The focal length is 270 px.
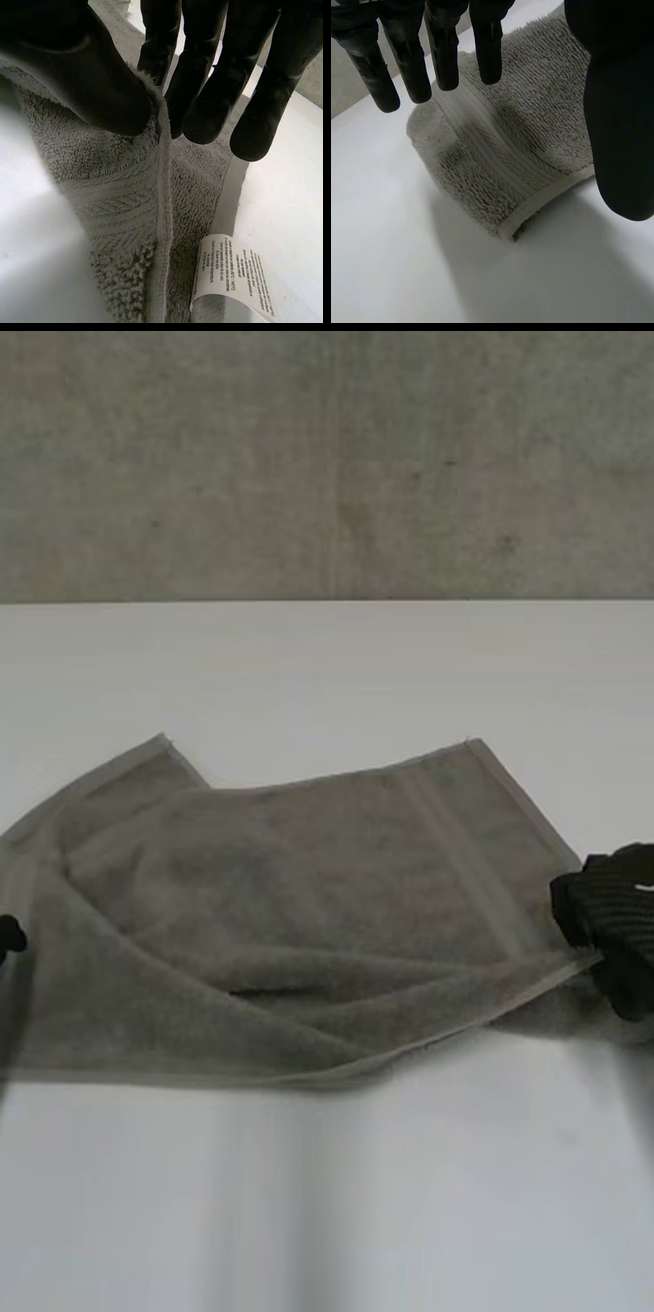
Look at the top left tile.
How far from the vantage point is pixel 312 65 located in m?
0.588

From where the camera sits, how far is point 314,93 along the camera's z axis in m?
0.598

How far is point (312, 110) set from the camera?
56.4cm

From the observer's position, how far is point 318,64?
22.80 inches

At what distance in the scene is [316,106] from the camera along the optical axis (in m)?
0.580
